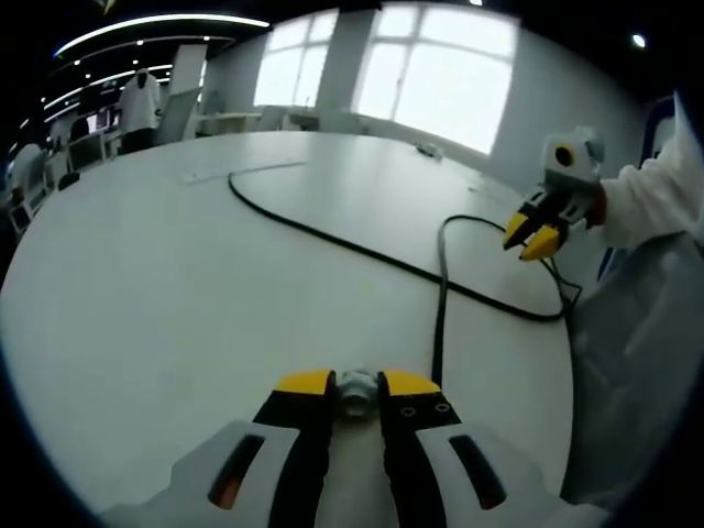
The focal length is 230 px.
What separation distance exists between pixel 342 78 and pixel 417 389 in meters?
3.169

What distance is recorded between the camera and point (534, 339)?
179 mm

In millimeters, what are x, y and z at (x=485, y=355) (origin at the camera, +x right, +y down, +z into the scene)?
(104, 72, 156)

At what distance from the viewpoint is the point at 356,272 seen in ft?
0.687

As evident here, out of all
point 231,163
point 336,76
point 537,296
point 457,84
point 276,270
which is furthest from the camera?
point 336,76

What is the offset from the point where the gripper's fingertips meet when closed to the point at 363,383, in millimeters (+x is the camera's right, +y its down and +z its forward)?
(0, -5, -18)

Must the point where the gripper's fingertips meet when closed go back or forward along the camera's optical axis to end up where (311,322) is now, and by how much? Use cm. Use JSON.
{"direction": "forward", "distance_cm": 3.8}

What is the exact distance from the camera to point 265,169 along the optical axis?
0.409 meters

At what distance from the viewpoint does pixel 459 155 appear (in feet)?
6.449

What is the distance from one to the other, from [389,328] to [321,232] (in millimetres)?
129

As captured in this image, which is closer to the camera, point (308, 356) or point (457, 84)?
point (308, 356)

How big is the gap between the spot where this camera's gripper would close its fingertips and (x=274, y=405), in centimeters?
5.4

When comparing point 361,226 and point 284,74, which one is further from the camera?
point 284,74

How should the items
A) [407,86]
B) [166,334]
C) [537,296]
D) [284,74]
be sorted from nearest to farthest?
[166,334]
[537,296]
[407,86]
[284,74]

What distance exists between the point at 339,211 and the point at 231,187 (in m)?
0.174

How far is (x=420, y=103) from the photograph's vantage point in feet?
6.376

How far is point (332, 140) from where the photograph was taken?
3.118 feet

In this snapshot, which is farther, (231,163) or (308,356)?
(231,163)

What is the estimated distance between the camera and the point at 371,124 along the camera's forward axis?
7.702ft

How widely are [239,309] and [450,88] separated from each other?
2593 millimetres

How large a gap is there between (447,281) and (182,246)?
0.875 feet

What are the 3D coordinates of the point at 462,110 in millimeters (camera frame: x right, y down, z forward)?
(1058, -1539, 1738)

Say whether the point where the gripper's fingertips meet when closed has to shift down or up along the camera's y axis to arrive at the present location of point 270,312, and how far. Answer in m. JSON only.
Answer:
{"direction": "up", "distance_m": 0.026}

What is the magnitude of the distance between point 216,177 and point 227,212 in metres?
0.160

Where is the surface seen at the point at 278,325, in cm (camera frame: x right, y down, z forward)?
(-5.1, 3.9, 14.5)

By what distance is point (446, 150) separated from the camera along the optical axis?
2019 mm

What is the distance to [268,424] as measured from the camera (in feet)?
0.208
